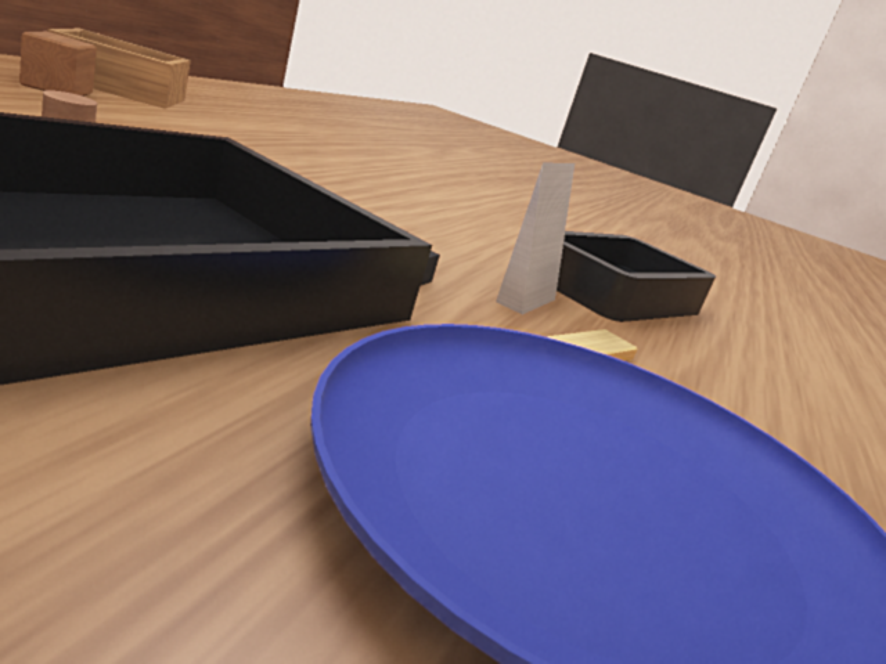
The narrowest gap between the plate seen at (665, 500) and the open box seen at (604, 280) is 100 millimetres.
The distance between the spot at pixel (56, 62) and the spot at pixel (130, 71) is 65 millimetres.
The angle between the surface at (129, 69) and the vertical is 0°.
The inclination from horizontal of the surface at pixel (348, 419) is 23°.
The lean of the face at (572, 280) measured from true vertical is 0°.
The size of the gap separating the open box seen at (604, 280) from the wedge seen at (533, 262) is 14 millimetres.
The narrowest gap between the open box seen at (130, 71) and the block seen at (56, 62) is 23 millimetres.
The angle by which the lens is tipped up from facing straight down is 69°.
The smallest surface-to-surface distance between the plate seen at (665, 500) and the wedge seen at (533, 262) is 66 millimetres.
